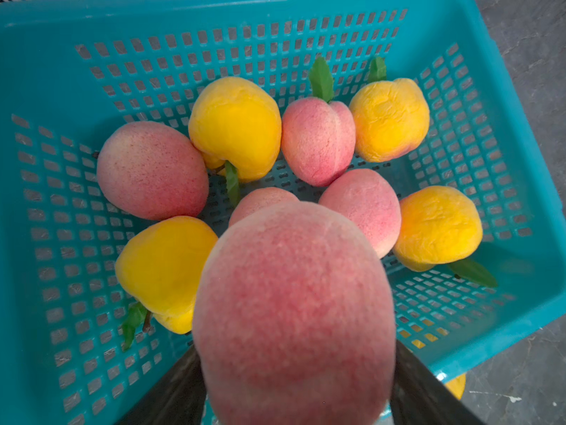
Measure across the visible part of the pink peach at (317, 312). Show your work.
Real size ≈ 6.5 cm
Endpoints: (194, 312), (393, 312)
Apparent size = 393 - 194 = 199 px
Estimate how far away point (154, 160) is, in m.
0.159
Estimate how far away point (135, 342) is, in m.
0.170
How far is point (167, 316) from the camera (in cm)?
15.3
